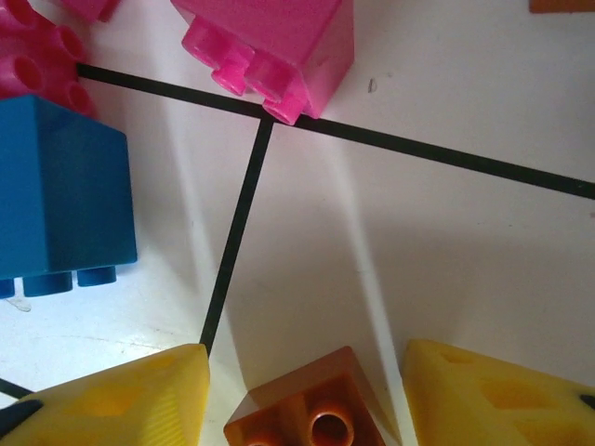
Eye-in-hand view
> In the camera image, which way should you not move to go from the pink brick located at (285,50) toward the blue brick located at (67,220), right or left?
right
> Between the pink brick located at (285,50) and the blue brick located at (67,220), which would min() with key set to pixel x return, the blue brick located at (67,220) or the pink brick located at (285,50)?
the blue brick
